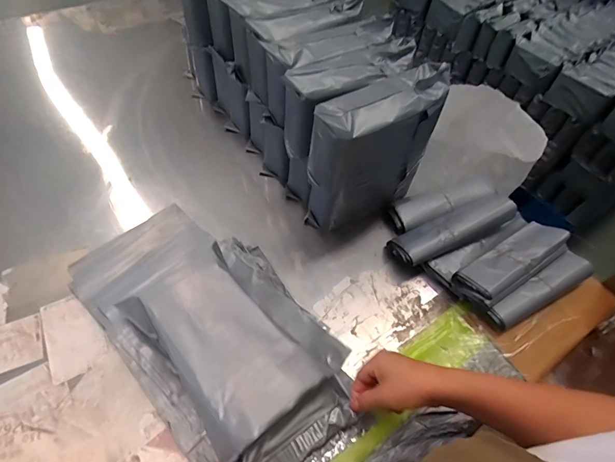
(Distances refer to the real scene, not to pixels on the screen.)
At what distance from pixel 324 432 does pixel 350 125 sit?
386 millimetres

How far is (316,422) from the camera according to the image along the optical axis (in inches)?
18.72

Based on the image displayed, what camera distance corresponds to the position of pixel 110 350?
535 millimetres

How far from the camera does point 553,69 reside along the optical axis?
38.06 inches

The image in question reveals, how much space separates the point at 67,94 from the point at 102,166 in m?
0.243

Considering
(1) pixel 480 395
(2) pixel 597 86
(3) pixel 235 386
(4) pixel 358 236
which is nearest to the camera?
(1) pixel 480 395

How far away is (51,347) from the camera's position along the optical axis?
1.757 feet

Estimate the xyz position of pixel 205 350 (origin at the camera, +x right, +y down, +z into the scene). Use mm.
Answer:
(-123, 145, 467)

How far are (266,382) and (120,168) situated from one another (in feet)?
1.645

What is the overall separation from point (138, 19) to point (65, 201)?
0.583 m

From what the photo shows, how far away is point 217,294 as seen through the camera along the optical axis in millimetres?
514

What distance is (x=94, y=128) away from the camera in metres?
0.768

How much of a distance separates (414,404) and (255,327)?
20.6 centimetres

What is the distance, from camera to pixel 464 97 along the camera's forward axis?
0.941 m

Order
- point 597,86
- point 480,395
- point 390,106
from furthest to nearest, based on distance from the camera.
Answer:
point 597,86 → point 390,106 → point 480,395

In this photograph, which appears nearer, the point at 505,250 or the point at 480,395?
the point at 480,395

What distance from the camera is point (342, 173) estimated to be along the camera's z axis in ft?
1.927

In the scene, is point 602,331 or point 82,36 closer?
point 602,331

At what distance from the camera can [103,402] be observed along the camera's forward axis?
1.645 feet

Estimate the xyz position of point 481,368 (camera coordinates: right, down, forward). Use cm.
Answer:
(25.2, 19.9, 55.8)

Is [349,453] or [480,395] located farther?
[349,453]

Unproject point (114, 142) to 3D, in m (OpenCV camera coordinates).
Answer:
(-0.376, -0.173, 0.754)
